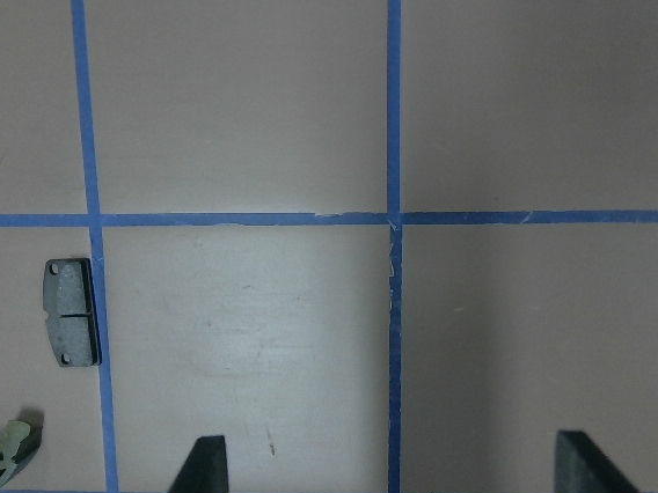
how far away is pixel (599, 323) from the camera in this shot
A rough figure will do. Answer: 43 centimetres
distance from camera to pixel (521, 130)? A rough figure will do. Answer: 41 centimetres
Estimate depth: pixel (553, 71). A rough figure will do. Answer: 41 centimetres
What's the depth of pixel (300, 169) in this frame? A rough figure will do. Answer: 42 centimetres
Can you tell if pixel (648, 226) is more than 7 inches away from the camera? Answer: yes
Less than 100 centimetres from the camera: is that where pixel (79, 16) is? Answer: yes
